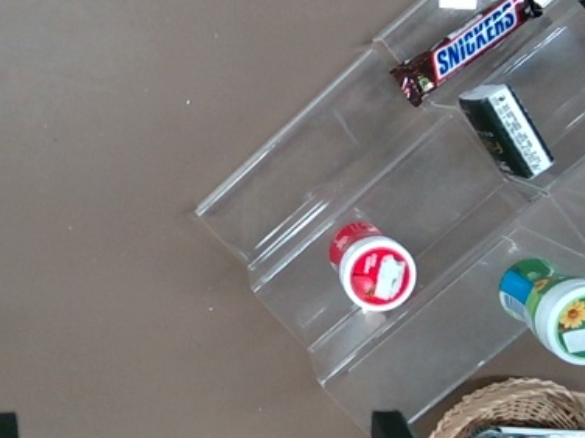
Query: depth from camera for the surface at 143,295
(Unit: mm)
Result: I'd estimate 606 millimetres.
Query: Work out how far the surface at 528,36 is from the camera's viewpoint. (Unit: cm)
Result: Maybe 57.6 centimetres.
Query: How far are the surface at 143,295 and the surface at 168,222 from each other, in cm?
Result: Close to 7.9 centimetres.
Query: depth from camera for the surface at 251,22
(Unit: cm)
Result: 56.5 centimetres, roughly.
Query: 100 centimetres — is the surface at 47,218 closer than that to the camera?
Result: yep
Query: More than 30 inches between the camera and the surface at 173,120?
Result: nope
